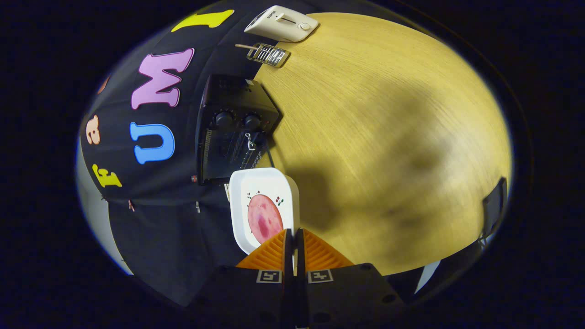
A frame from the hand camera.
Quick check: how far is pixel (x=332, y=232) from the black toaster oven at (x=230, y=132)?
The vector from pixel (x=332, y=232) to the black toaster oven at (x=230, y=132) has a length of 34.0 cm.
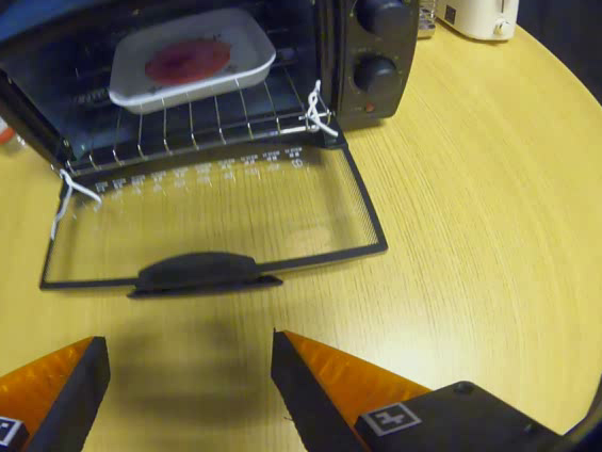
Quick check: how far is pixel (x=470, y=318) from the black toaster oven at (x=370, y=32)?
The vector from pixel (x=470, y=318) to the black toaster oven at (x=370, y=32) has a length of 24.8 cm.
